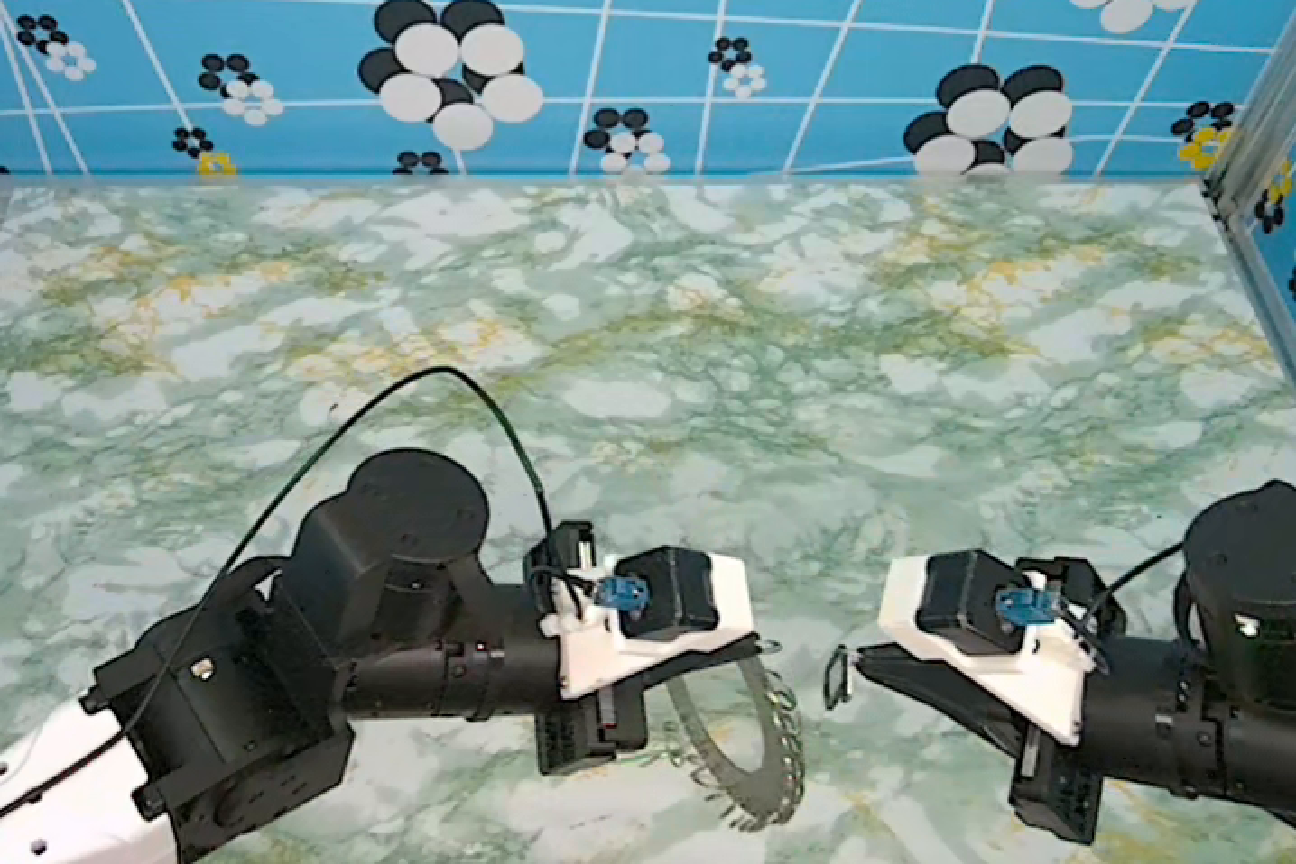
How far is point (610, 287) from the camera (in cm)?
114.9
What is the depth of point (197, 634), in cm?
52.4
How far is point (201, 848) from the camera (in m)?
0.51
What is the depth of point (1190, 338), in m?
1.11
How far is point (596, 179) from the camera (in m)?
1.26
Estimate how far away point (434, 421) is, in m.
1.06
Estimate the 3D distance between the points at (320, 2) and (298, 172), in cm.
20.0
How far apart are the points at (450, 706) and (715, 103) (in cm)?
77.0
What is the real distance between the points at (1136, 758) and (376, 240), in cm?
80.2
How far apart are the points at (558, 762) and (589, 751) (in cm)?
3.7
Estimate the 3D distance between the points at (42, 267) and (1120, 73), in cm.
96.0
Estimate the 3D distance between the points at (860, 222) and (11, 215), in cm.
76.7
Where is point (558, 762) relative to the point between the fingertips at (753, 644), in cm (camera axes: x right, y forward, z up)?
-9.2, -4.2, -4.0
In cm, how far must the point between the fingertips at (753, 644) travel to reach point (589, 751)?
11.2
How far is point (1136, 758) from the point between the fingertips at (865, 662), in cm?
12.7
